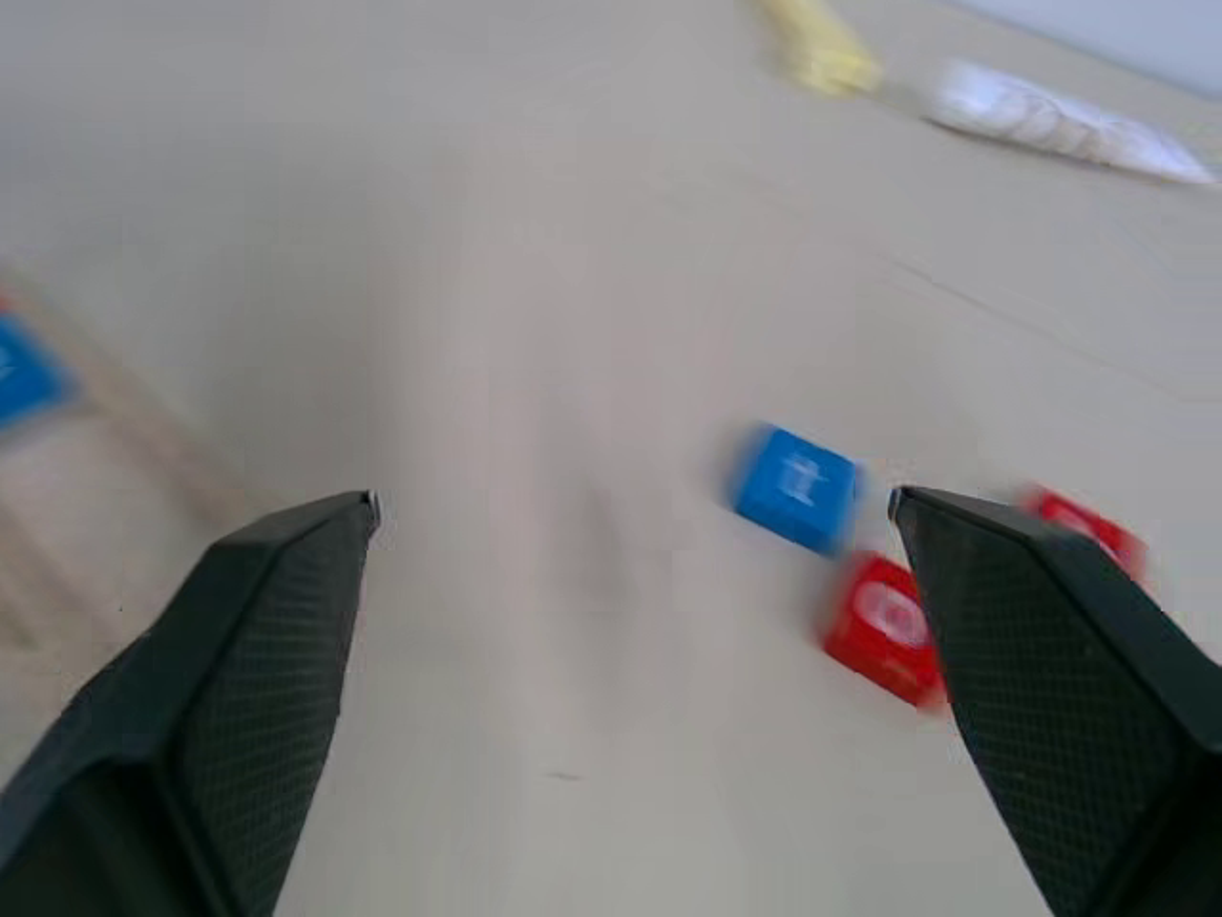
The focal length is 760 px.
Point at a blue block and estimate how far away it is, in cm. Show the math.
Pixel: (799, 488)
Opposite edges: (750, 468), (853, 515)
Apparent span = √((853 − 750)² + (515 − 468)²) = 113 px
True span ≈ 3.1 cm
Distance from the camera = focal length × true span / apparent span = 760 × 3.1 / 113 = 20.8 cm
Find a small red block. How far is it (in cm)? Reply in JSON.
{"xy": [881, 639], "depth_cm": 18.2}
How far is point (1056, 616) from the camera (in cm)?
6.8
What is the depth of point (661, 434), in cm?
22.9
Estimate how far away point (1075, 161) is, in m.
0.398
